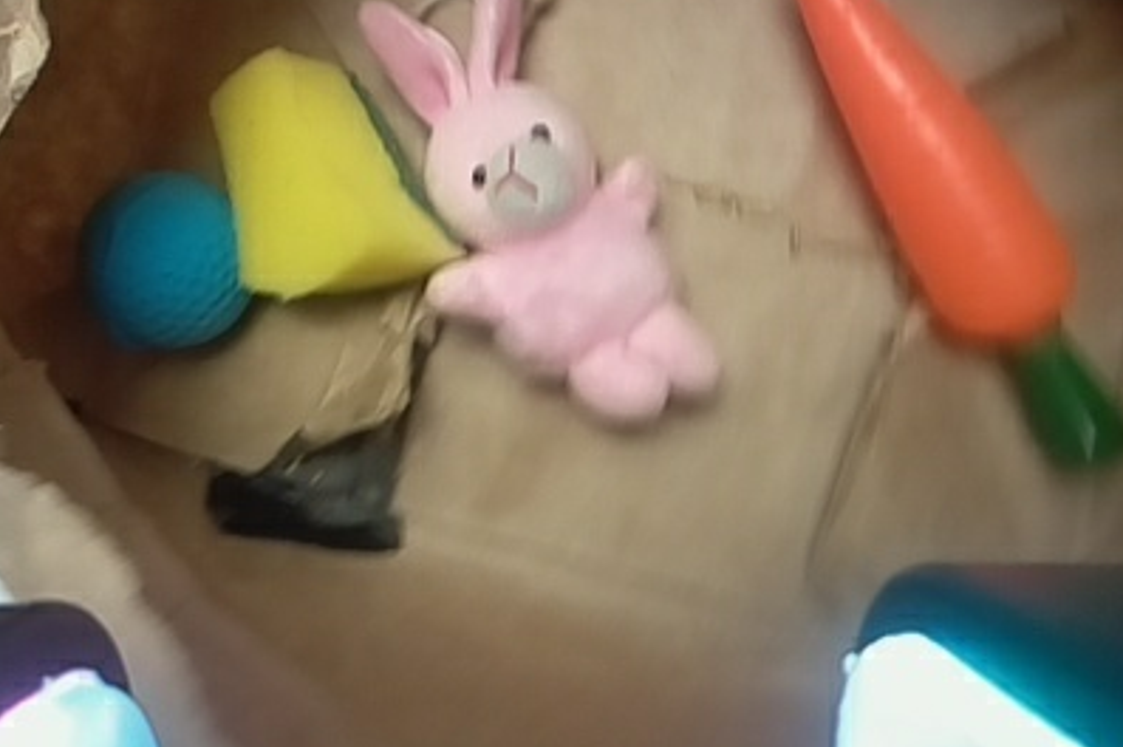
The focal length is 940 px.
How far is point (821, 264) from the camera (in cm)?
21.9
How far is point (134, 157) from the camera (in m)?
0.24
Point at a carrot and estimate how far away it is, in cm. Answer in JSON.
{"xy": [934, 151], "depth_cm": 19.2}
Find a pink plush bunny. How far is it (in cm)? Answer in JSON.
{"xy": [547, 222], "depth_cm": 19.5}
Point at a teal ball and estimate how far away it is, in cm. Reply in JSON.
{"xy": [171, 261], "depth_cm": 20.7}
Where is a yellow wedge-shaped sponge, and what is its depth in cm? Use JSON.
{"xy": [315, 168], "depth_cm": 19.7}
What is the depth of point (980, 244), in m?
0.19
